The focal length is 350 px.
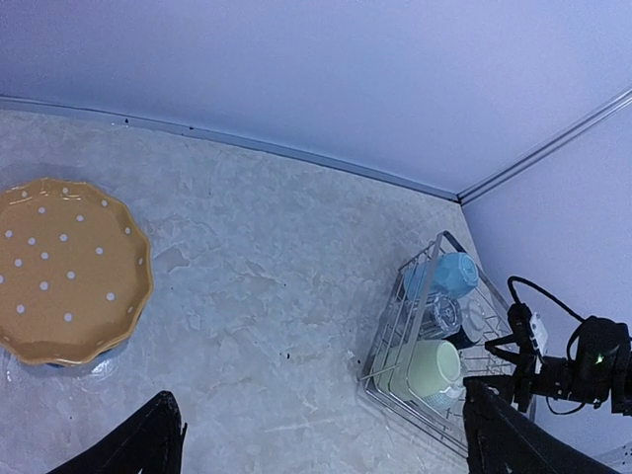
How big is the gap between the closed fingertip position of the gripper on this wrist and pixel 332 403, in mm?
380

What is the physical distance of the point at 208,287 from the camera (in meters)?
0.40

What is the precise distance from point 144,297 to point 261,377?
0.17 metres

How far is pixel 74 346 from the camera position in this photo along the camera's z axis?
0.785ft

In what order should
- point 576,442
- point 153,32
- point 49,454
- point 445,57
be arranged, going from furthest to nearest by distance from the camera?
point 576,442
point 445,57
point 153,32
point 49,454

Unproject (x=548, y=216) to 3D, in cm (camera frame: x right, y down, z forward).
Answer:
(61.0, -5.5, 78.1)

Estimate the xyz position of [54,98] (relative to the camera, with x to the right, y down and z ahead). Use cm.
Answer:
(-36.9, -19.6, 36.6)

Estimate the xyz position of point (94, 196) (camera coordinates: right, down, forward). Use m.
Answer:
(-0.236, -0.044, 0.317)

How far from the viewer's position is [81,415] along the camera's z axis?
0.26 m

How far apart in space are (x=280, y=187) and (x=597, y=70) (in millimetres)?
708

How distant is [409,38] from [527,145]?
549 millimetres

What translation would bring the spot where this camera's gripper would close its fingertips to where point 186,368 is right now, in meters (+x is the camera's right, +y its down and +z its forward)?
(-0.144, 0.092, 0.250)

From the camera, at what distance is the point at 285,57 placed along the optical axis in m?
0.43

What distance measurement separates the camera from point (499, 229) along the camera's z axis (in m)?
0.90

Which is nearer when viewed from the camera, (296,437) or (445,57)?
(296,437)

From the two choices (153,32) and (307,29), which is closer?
(153,32)

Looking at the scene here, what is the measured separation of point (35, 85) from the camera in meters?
0.33

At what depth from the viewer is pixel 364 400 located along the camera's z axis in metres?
0.46

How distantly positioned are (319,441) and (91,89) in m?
0.56

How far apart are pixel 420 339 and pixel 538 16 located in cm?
54.0

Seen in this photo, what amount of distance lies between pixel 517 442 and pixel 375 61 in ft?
1.66

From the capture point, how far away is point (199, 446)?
312mm

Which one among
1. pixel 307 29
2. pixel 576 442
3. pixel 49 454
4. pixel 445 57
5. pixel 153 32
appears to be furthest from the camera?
pixel 576 442

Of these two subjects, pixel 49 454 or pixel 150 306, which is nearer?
pixel 49 454

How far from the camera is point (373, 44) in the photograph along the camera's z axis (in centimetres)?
43.0

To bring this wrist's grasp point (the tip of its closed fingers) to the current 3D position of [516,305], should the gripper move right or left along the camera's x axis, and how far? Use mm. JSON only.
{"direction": "right", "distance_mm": 256}

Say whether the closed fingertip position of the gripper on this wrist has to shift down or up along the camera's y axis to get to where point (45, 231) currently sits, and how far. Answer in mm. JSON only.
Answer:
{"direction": "up", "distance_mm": 57}
